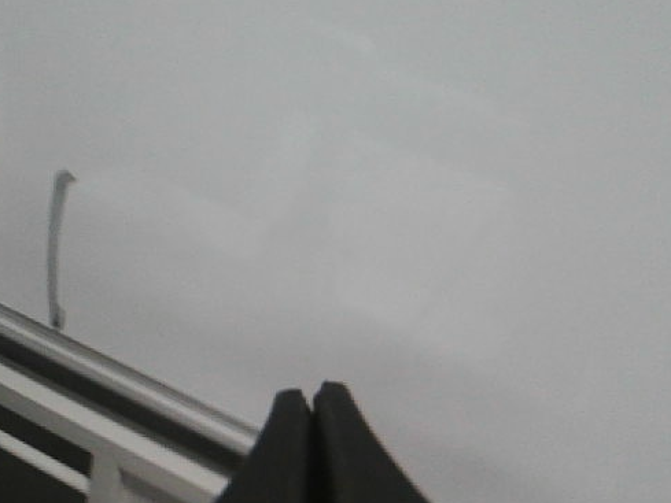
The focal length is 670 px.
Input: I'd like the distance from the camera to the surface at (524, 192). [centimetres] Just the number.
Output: 27.1
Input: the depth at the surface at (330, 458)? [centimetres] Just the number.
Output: 8.9
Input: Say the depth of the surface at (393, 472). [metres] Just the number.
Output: 0.085
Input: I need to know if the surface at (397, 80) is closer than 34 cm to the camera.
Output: Yes
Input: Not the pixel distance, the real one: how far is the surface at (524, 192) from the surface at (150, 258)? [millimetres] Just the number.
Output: 196
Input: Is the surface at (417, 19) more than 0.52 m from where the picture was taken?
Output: No
